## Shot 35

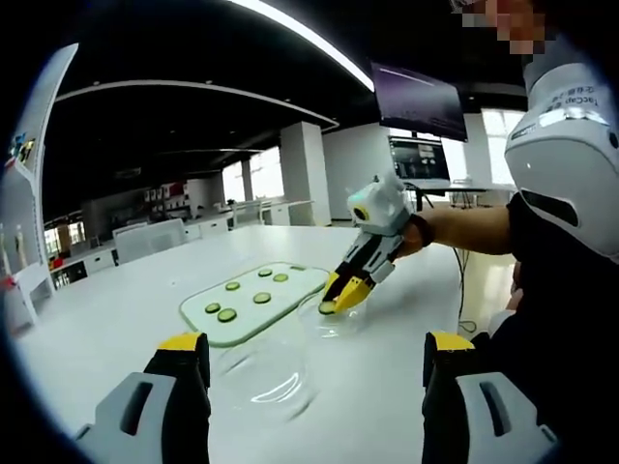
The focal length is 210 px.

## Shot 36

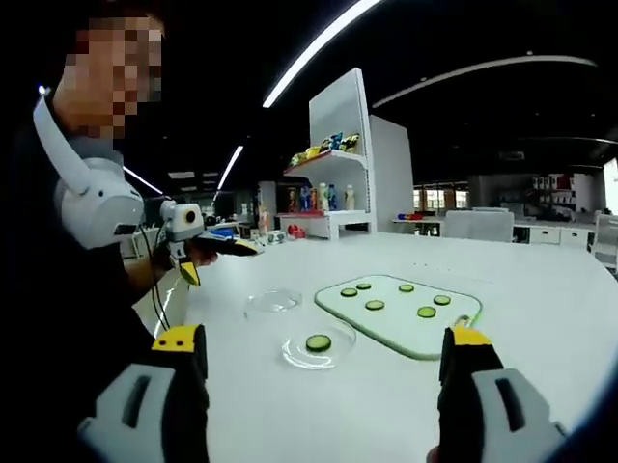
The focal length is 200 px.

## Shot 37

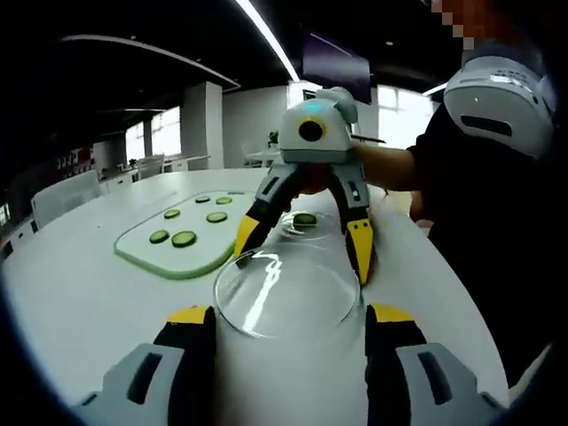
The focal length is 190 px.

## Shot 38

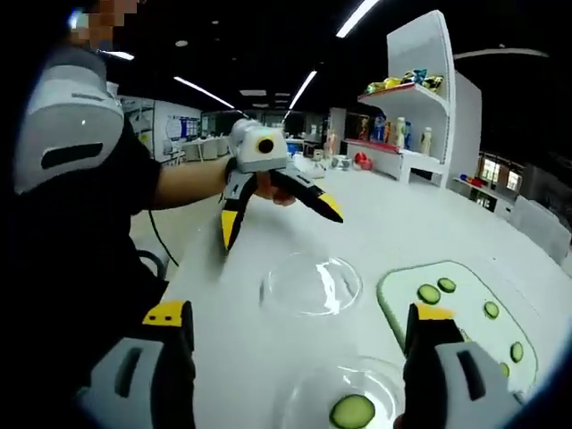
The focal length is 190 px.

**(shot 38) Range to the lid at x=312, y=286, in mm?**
207

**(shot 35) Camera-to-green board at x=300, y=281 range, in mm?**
407

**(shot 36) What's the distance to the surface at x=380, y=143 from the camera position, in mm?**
3031

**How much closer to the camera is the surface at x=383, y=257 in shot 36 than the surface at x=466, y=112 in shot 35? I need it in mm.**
2326

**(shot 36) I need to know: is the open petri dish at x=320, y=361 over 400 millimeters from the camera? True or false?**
false

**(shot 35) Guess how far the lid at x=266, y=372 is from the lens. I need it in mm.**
187

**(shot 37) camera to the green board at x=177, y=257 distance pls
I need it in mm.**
171

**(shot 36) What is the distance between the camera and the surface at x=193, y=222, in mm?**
340

